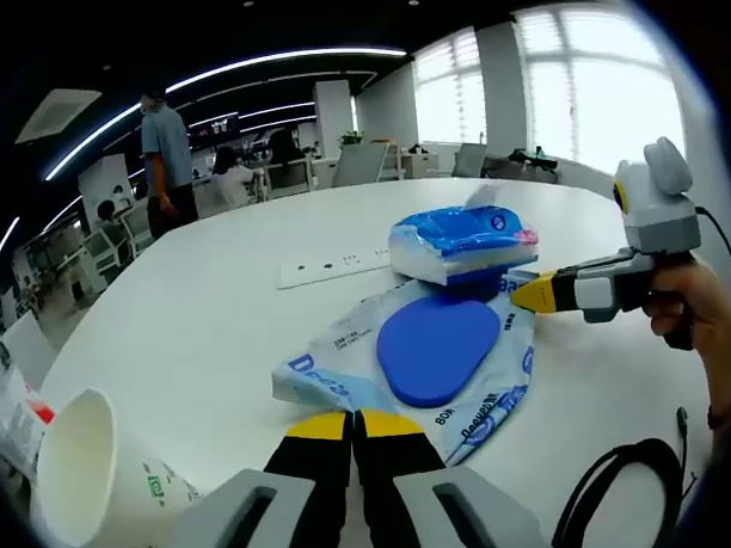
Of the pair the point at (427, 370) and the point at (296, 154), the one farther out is the point at (296, 154).
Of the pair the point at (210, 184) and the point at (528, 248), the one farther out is the point at (210, 184).
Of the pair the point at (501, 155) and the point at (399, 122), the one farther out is the point at (399, 122).
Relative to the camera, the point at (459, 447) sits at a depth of 0.10 m.
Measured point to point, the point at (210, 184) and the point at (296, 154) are 0.84 m apart.
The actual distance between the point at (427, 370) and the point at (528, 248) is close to 0.16 m.
